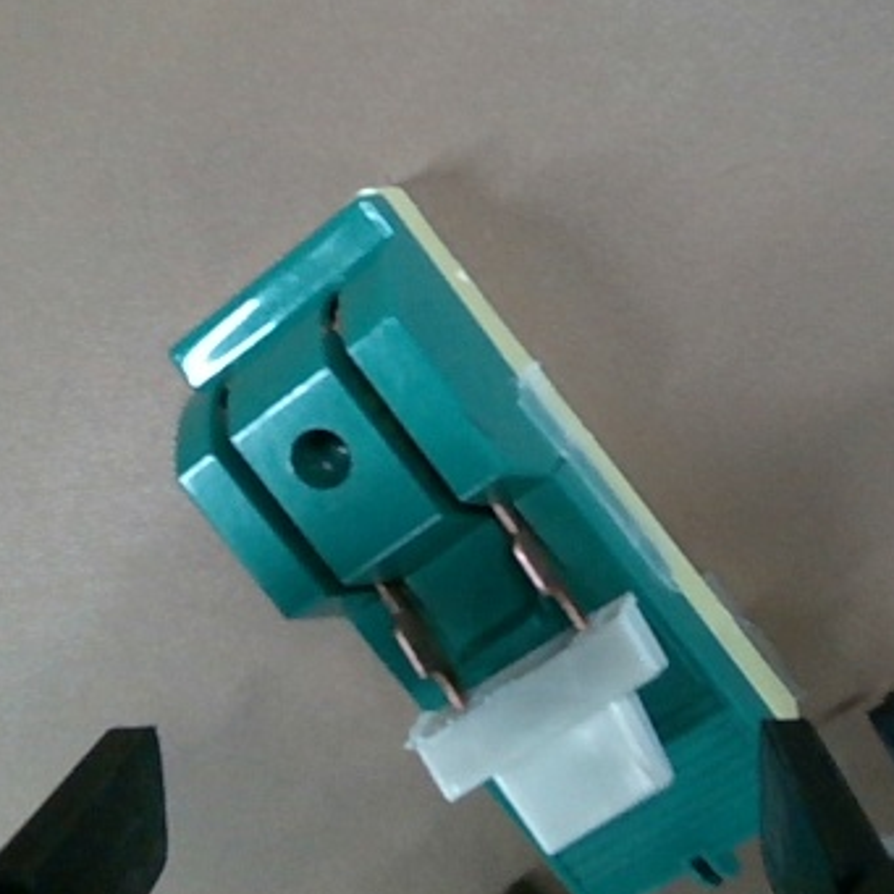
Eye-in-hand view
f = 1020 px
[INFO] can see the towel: no
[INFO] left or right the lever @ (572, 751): right
